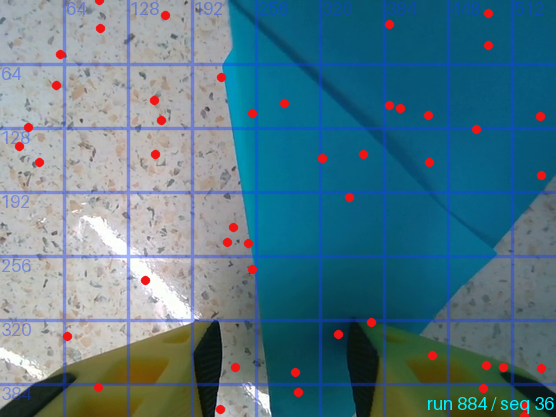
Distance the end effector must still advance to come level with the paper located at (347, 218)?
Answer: 16 mm.
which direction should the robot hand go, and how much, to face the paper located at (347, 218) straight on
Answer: 18 mm right, then 29 mm up.
